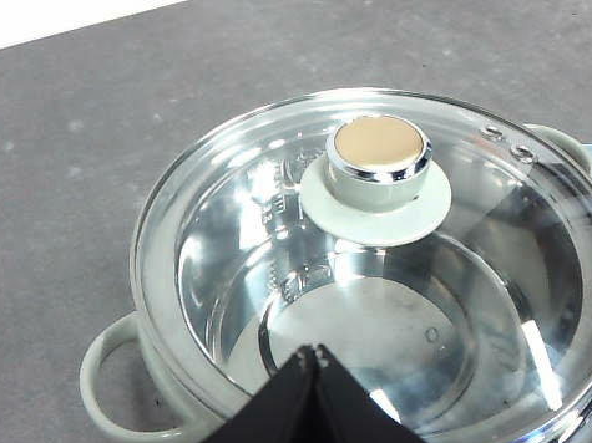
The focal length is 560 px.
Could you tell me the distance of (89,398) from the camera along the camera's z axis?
0.799 feet

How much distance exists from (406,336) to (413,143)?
0.137 meters

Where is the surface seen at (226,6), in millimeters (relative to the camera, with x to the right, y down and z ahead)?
(-93, -287, 779)

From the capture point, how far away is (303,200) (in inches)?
10.10

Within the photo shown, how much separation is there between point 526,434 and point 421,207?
0.097m

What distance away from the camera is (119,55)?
698 mm

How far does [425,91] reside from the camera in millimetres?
620

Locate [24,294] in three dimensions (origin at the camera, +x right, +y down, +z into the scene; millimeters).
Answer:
(-210, 57, 444)

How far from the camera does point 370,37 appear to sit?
70.5 centimetres

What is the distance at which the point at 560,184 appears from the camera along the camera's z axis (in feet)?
0.947

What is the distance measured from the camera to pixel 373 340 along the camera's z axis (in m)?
0.329

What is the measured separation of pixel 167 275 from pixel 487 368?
0.175 meters

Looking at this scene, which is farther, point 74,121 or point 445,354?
point 74,121

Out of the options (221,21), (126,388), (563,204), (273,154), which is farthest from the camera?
(221,21)

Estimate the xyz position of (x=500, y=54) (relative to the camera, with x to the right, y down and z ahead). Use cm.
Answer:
(23.9, -19.5, 66.8)

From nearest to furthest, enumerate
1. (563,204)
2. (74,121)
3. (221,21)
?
1. (563,204)
2. (74,121)
3. (221,21)

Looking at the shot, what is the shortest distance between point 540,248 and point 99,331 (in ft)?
1.002

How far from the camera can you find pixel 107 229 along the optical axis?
19.31 inches

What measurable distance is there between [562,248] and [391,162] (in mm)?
109

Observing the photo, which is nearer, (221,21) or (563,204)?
(563,204)

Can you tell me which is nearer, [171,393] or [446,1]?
[171,393]

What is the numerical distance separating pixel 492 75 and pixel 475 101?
2.27 inches

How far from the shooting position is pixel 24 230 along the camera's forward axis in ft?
1.619
